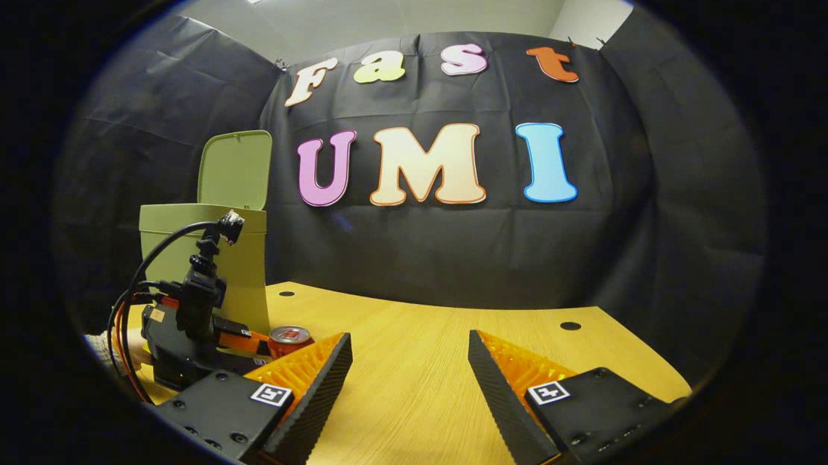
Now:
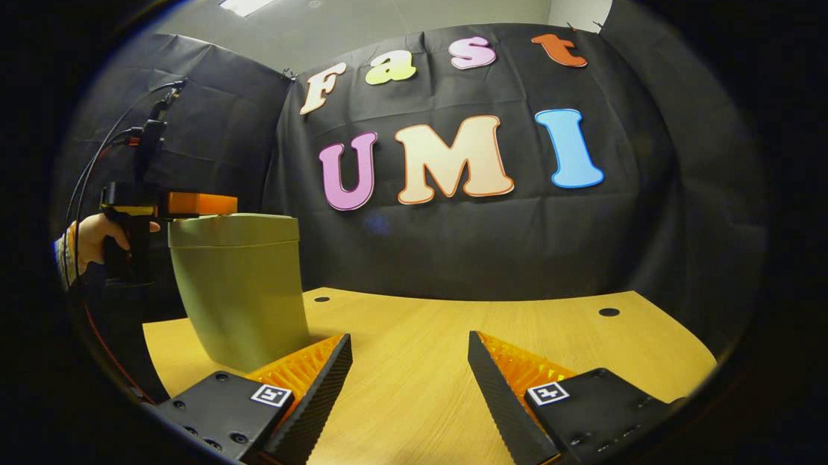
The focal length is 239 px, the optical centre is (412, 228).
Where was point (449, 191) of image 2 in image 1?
[421, 196]
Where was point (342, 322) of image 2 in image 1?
[307, 317]
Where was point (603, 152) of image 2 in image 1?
[580, 169]
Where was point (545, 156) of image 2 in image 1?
[521, 168]
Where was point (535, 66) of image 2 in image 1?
[525, 78]
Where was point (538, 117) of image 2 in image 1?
[519, 129]
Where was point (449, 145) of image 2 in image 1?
[426, 150]
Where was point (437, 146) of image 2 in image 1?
[414, 150]
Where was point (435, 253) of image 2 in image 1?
[401, 256]
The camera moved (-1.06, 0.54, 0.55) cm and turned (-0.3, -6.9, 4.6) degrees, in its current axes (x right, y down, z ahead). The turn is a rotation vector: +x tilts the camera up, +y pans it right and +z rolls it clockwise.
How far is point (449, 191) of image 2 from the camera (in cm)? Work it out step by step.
Same point in image 1: (421, 196)
Lens distortion: small
Without the rotation = (421, 196) rotated by (0.3, 6.9, -4.6) degrees = (447, 193)
Disparity in x = 447 - 449 = -2 px, too small to triangulate
Depth ≈ 75.9 cm
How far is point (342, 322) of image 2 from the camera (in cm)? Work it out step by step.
Same point in image 1: (307, 317)
Lens distortion: too large to triangulate
Depth ≈ 54.7 cm
